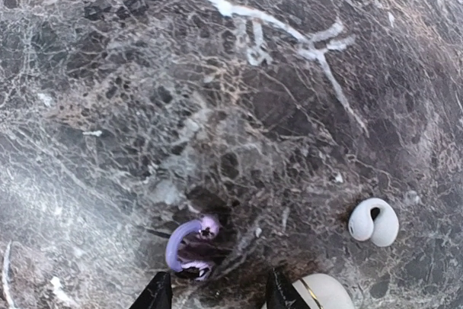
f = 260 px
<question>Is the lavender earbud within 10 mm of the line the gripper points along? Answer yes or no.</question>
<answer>no</answer>
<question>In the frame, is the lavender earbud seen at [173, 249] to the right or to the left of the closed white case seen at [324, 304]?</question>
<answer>left</answer>
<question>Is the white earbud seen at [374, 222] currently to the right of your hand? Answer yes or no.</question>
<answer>yes</answer>
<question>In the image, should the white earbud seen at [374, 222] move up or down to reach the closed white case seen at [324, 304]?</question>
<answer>down</answer>
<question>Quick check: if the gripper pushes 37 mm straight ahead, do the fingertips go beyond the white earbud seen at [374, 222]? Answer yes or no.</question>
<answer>yes</answer>
